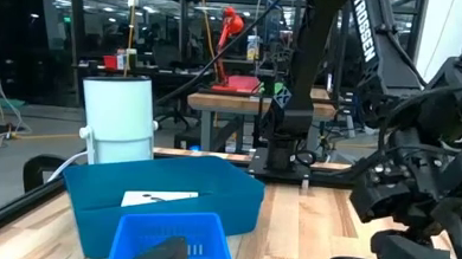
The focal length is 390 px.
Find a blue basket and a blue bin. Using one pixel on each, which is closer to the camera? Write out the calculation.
Blue basket: pixel (145, 230), depth ≈ 45.4 cm
Blue bin: pixel (168, 177), depth ≈ 65.3 cm
Comparison: 45.4 < 65.3
Closer to the camera: blue basket
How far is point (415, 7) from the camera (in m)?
3.840
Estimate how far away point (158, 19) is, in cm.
412.2
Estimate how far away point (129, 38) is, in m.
4.156
